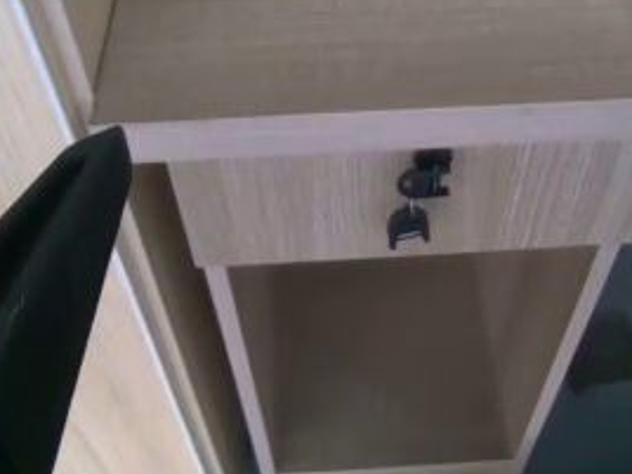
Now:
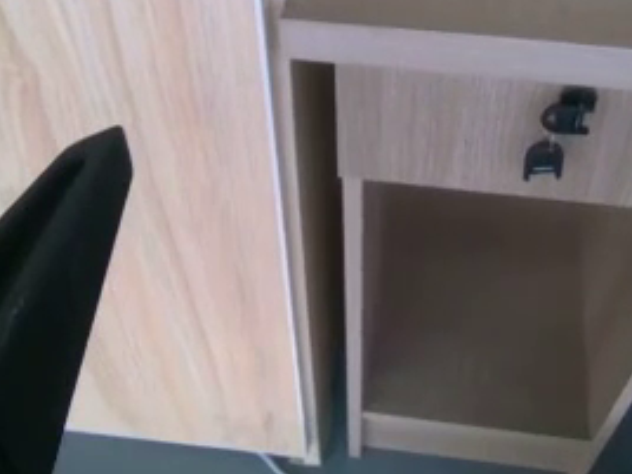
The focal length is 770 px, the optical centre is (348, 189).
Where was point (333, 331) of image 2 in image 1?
[231, 401]
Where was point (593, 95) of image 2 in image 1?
[447, 155]
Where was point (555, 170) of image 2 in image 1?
[421, 233]
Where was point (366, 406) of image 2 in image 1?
[280, 469]
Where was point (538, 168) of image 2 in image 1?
[403, 235]
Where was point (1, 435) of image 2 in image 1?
on the gripper
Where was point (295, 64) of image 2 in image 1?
hidden
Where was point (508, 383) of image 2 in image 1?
[421, 414]
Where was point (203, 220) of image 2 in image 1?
hidden
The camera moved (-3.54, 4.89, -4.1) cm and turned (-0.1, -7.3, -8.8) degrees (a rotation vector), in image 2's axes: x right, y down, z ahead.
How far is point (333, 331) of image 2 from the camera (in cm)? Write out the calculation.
In image 1: (231, 401)
Lens distortion: small
Corrected for the turn = (231, 401) rotated by (0.1, 7.3, 8.8) degrees = (299, 384)
Disparity in y = 384 − 331 = 53 px
Pixels from centre = 384 − 189 = 195 px
Depth = (focal length × move down − pixels from centre × move ahead) ÷ disparity = (770 × 4.89 − 195 × (-4.1)) ÷ 53 = (3765.3 − (-799.5)) ÷ 53 = 4564.8 ÷ 53 = 86.1 cm
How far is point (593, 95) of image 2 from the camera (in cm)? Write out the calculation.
In image 1: (447, 155)
Lens distortion: small
Corrected for the turn = (447, 155) rotated by (0.1, 7.3, 8.8) degrees = (553, 176)
Disparity in y = 176 − 95 = 81 px
Pixels from centre = 176 − 189 = -13 px
Depth = (focal length × move down − pixels from centre × move ahead) ÷ disparity = (770 × 4.89 − (-13) × (-4.1)) ÷ 81 = (3765.3 − 53.3) ÷ 81 = 3712 ÷ 81 = 45.8 cm
